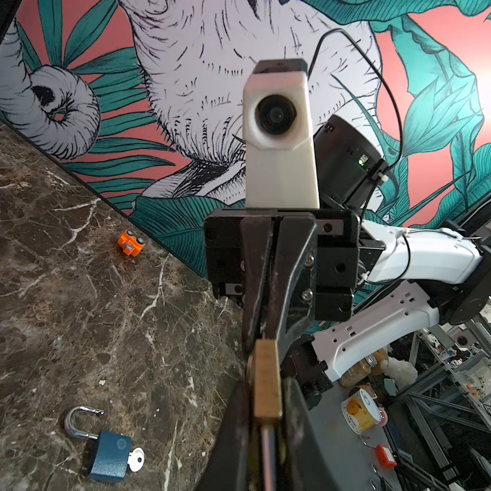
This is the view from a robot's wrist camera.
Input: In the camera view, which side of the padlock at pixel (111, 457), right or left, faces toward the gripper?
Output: Right.
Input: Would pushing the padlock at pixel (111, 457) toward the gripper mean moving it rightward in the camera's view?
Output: Yes.
